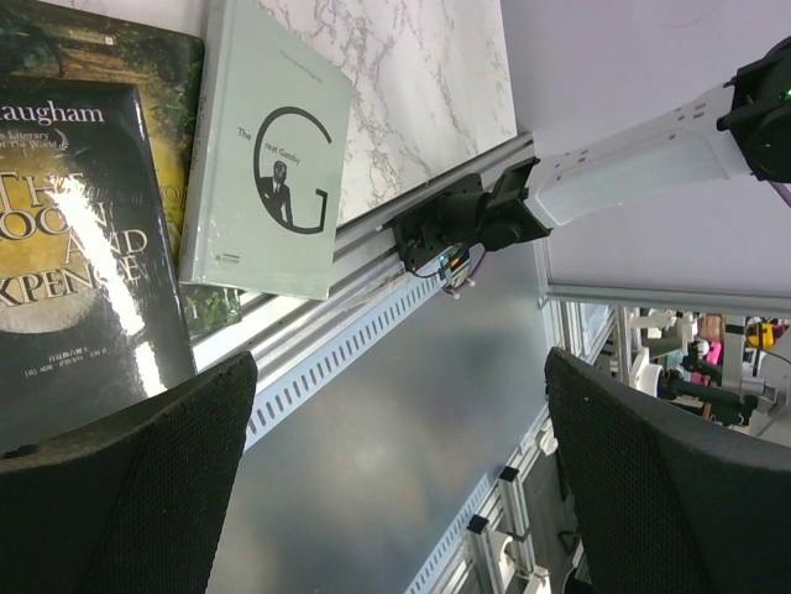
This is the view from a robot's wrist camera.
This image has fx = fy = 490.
After a vertical cut through the gripper's center, which piece, right or left, should I keep to get rid of the dark illustrated book at (94, 339)?
right
In photo terms, if a rope tied to the dark illustrated book at (94, 339) is pulled leftwards, does the dark illustrated book at (94, 339) move away from the centre or toward the centre?
away from the centre
Which side of the gripper, right or left, faces toward the grey-green book at (276, 102) in the camera image?
left
Pulling the grey-green book at (276, 102) to centre it in the picture: is the leading edge its left or right side?
right
